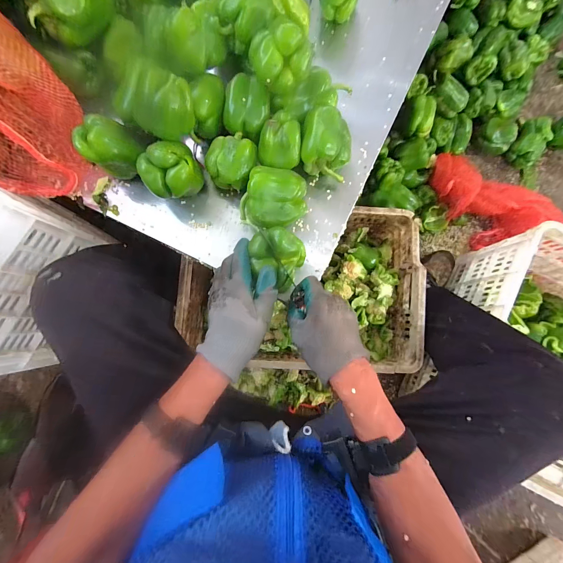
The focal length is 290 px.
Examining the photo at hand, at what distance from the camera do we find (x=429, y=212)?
2.776 ft

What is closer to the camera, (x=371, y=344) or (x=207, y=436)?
(x=207, y=436)

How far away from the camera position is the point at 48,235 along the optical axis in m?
0.47

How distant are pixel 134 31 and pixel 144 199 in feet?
0.96

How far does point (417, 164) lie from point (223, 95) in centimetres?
57.5

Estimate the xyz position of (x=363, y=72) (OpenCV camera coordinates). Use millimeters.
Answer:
(159, -406, 559)

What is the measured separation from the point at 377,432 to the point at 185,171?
443mm

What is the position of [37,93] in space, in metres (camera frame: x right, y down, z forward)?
(-0.340, -0.262, 0.401)

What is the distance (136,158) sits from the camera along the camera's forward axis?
444 millimetres

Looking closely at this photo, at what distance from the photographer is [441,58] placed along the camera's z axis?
838mm

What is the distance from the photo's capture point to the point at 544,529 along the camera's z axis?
2.593ft

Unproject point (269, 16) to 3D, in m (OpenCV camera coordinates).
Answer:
(-0.018, -0.410, 0.445)

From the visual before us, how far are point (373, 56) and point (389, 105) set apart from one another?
0.11m

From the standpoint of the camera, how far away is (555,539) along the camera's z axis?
770 mm

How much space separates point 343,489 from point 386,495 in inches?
2.08

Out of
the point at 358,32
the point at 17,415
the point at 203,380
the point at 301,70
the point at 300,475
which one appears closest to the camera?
the point at 300,475

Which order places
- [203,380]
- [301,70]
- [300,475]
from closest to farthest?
[300,475] < [203,380] < [301,70]

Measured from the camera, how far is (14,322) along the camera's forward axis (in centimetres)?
48.0

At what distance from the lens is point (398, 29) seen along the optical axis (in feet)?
1.86

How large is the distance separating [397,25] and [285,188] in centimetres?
44.1

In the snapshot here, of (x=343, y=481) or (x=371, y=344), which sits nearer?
(x=343, y=481)

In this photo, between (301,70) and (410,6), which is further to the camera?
(410,6)

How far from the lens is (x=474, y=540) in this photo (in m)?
0.78
